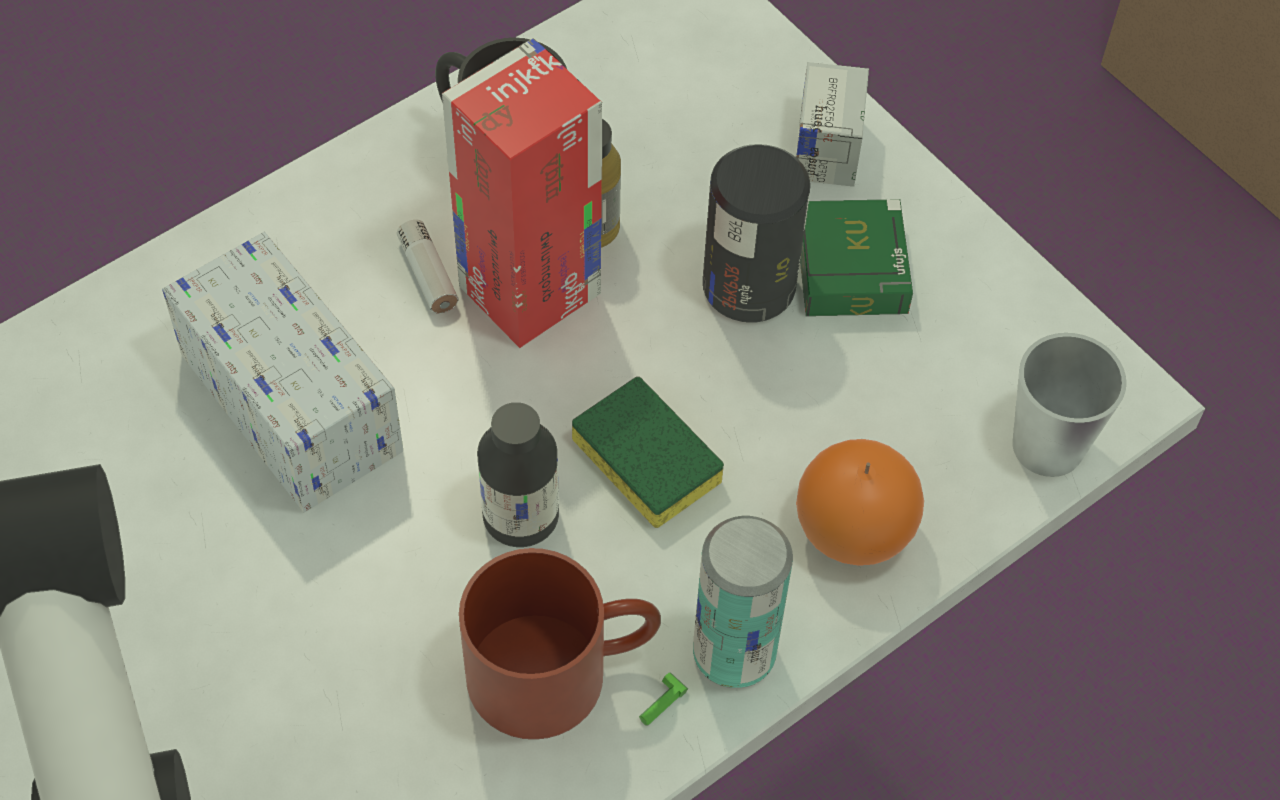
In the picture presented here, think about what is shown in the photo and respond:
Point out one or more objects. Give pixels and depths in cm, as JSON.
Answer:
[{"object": "battery", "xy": [427, 266], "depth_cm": 146.0}, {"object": "box", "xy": [525, 190], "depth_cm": 131.2}]

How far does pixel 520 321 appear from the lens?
1.424 metres

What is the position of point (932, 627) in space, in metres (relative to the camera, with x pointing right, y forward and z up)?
(0.329, 2.361, -0.256)

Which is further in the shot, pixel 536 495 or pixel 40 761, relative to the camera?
pixel 536 495

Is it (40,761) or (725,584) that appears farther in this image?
(725,584)

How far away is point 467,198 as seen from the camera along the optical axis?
1.368 meters

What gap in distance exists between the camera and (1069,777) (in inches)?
89.28

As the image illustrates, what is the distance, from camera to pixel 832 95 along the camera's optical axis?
1.503 m

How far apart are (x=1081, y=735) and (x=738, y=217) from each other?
1127mm

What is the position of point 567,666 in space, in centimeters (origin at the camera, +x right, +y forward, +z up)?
(-4.2, 122.5, -15.5)

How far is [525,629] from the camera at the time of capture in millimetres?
1331

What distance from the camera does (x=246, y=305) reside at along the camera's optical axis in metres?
1.368

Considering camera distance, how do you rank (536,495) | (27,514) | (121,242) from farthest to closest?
(121,242), (536,495), (27,514)

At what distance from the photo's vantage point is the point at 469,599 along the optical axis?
1.259 meters

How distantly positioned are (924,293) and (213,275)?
49.2cm

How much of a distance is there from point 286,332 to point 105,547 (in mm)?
379

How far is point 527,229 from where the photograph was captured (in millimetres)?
1346

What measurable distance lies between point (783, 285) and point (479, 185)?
0.230m
